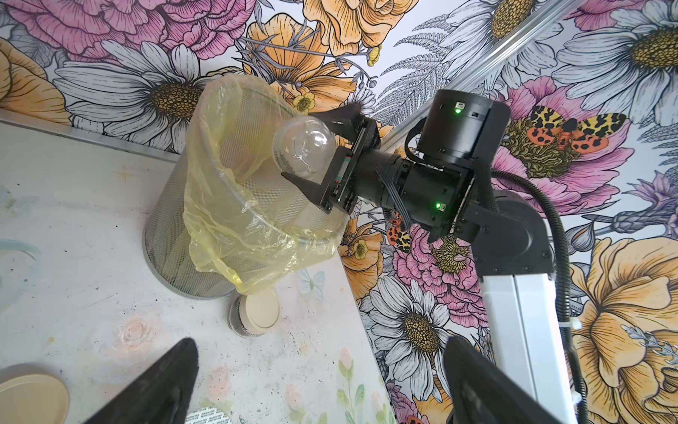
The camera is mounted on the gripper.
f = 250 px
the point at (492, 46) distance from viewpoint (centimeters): 68
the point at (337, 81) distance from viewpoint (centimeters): 58
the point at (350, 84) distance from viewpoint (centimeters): 61
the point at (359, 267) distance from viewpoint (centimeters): 88
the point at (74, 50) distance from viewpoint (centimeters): 35
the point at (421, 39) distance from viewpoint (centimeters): 58
